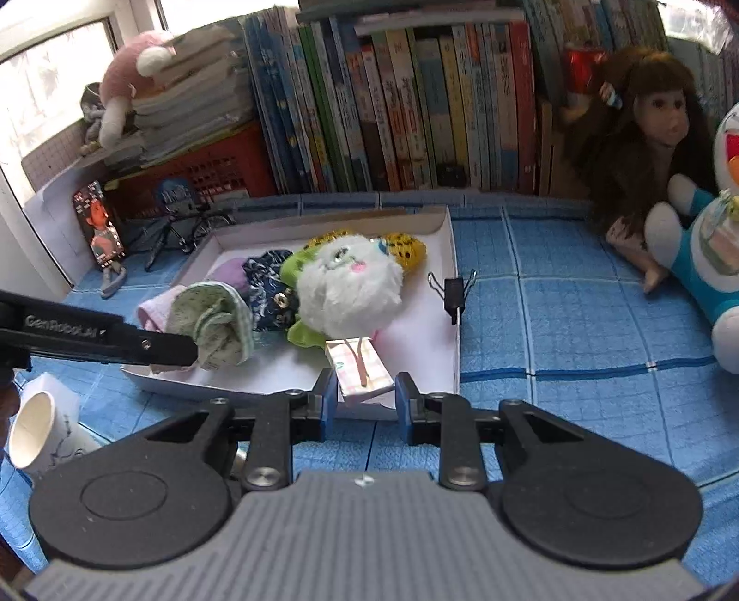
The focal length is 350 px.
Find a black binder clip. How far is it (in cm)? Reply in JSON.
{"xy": [455, 291], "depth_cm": 25.8}
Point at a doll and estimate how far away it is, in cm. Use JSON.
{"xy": [632, 157], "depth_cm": 25.1}
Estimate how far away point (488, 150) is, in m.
0.415
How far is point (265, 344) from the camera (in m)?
0.297
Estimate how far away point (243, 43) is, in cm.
33.7
